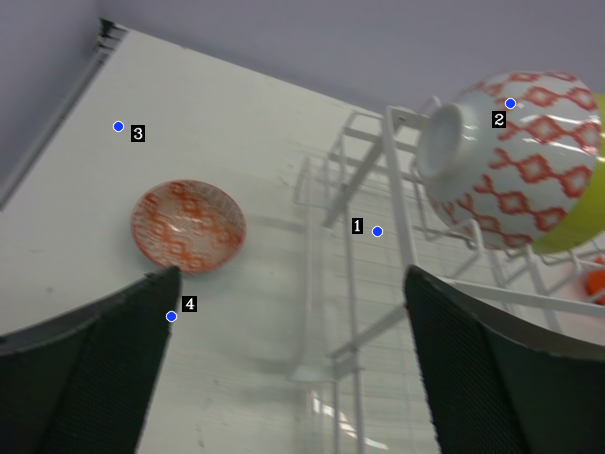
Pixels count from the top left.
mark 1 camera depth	55.0 cm
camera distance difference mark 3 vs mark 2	30.7 cm
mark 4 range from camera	14.1 cm
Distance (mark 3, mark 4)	45.4 cm
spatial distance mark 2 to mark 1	36.0 cm
